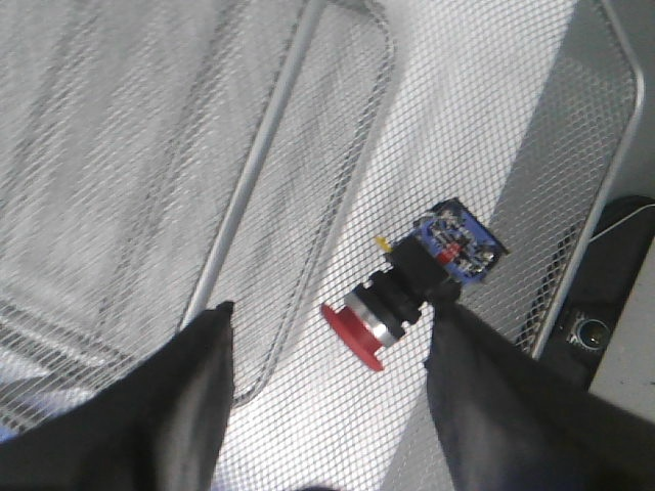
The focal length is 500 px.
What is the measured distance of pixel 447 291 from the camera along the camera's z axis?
20.3cm

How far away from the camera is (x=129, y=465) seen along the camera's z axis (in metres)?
0.065

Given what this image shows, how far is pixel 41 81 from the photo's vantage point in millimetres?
347

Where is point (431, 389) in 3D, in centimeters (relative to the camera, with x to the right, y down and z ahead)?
(2.4, 3.8, 11.6)

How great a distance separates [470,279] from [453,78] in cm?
16.8

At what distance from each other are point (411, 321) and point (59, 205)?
264mm

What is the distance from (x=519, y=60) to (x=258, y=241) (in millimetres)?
204

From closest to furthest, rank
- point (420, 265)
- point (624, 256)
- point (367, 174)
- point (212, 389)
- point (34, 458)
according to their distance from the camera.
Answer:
point (34, 458) < point (212, 389) < point (420, 265) < point (367, 174) < point (624, 256)

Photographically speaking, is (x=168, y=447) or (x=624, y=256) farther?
(x=624, y=256)

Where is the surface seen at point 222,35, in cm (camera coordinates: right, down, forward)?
(-6.9, -12.3, 33.0)

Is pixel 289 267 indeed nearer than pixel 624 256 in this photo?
Yes

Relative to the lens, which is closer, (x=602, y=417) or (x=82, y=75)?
(x=602, y=417)

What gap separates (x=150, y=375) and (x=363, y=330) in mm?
128

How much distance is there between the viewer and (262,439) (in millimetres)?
342

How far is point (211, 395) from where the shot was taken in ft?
0.314

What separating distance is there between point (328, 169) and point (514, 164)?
119 millimetres

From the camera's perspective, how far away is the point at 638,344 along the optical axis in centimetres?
80.7

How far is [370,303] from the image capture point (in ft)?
0.669

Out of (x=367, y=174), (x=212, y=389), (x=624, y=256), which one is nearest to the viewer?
(x=212, y=389)

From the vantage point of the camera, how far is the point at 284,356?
34.3 cm

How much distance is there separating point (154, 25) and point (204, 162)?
96 millimetres

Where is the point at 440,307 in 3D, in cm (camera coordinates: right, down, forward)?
(2.5, 1.9, 11.3)

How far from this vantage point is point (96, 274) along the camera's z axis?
0.343 meters
